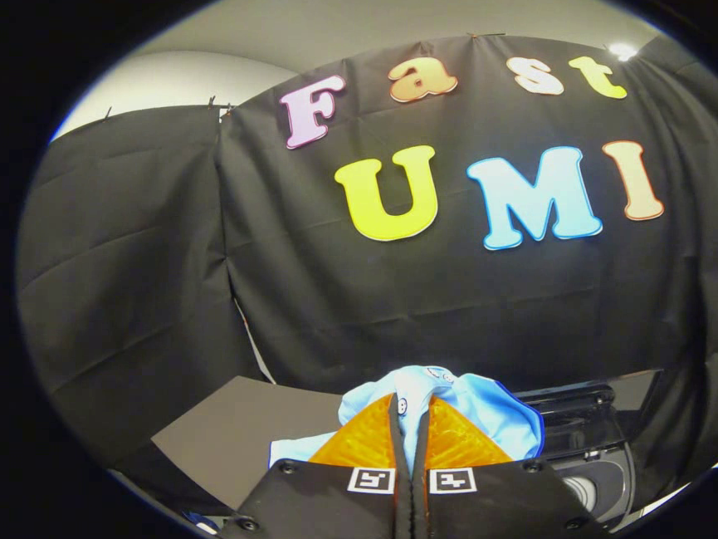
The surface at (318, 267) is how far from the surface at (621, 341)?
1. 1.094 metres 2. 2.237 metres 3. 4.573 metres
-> 1
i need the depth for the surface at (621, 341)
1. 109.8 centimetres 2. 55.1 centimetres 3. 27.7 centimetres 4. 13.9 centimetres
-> 2
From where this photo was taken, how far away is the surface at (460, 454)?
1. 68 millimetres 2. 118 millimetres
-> 1
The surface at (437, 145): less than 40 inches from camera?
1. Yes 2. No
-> 1
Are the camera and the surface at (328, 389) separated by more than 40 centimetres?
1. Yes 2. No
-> 1
